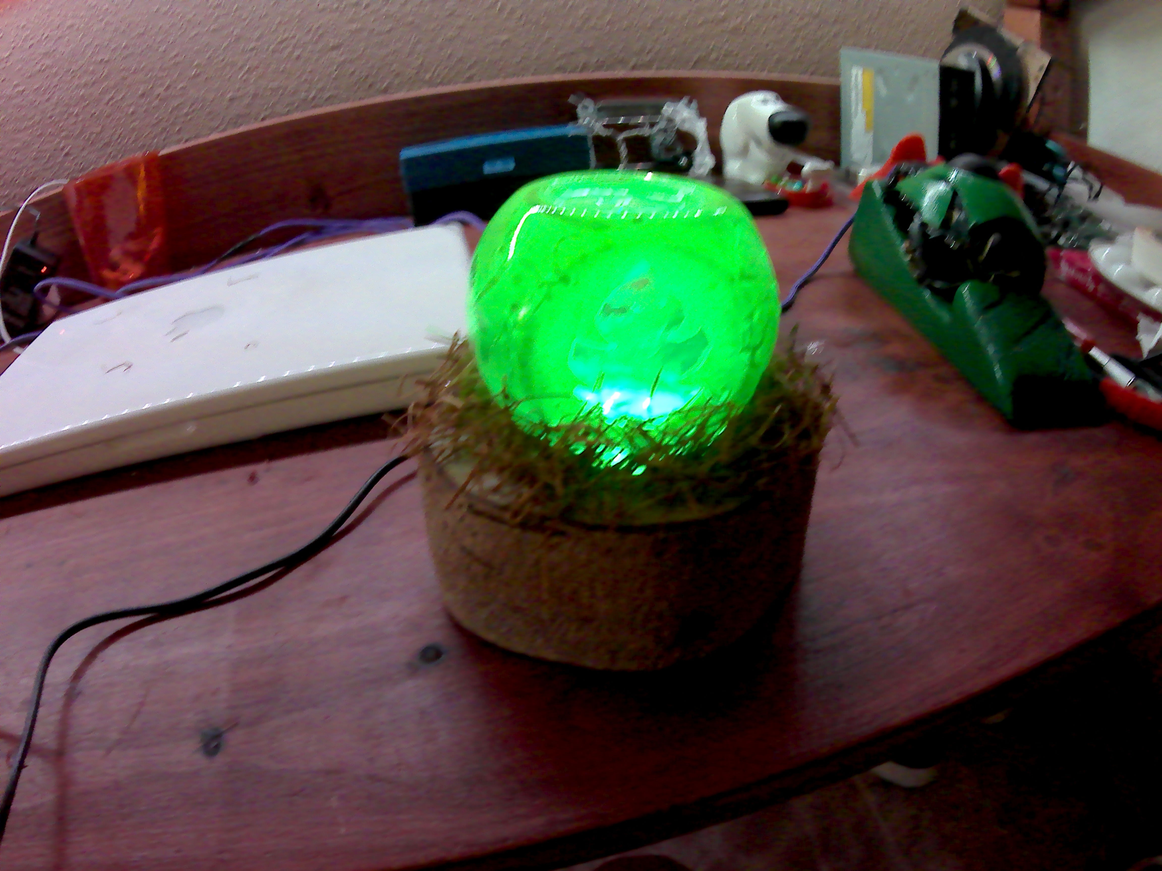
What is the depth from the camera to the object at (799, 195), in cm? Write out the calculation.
Opposite edges: (762, 185), (830, 188)
Real size across the line of sight: about 5.2 cm
Size in pixels = sqrt((830 - 762)^2 + (188 - 185)^2) = 68 px
Focal length: about 600 px
Distance from the camera = focal length * real size / size in pixels = 600 * 5.2 / 68 = 45.9 cm
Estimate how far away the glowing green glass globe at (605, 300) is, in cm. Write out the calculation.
Opposite edges: (467, 298), (779, 300)
Real size across the line of sight: about 8.1 cm
Size in pixels = sqrt((779 - 467)^2 + (300 - 298)^2) = 312 px
Distance from the camera = focal length * real size / size in pixels = 600 * 8.1 / 312 = 15.6 cm
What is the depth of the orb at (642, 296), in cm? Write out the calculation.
Opposite edges: (467, 296), (778, 296)
Real size across the line of sight: about 8.1 cm
Size in pixels = 778 - 467 = 311 px
Distance from the camera = focal length * real size / size in pixels = 600 * 8.1 / 311 = 15.6 cm
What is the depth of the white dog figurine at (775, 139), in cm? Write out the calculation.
Opposite edges: (722, 162), (833, 162)
Real size across the line of sight: about 9.3 cm
Size in pixels = 833 - 722 = 111 px
Distance from the camera = focal length * real size / size in pixels = 600 * 9.3 / 111 = 50.3 cm
